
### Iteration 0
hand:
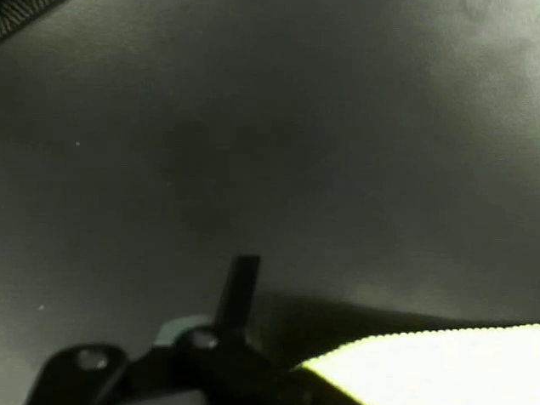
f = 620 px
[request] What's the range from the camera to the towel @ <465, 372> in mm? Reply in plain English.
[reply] The camera is 217 millimetres from the towel @ <465, 372>.
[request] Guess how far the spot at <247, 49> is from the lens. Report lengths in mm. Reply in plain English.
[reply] Somewhere near 186 millimetres.
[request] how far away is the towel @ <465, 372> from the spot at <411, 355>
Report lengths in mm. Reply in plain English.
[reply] Approximately 22 millimetres.

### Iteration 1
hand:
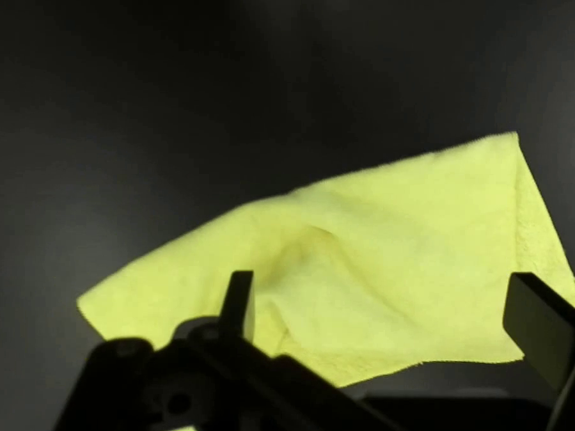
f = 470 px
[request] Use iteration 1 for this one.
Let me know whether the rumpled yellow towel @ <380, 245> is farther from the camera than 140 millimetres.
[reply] Yes.
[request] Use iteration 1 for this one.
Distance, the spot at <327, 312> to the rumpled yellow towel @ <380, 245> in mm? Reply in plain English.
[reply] Estimated: 63 millimetres.
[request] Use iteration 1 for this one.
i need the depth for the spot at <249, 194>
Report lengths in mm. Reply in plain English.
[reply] It's about 370 millimetres away.
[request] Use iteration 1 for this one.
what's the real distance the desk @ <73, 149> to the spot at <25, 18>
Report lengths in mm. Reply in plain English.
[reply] ~106 millimetres
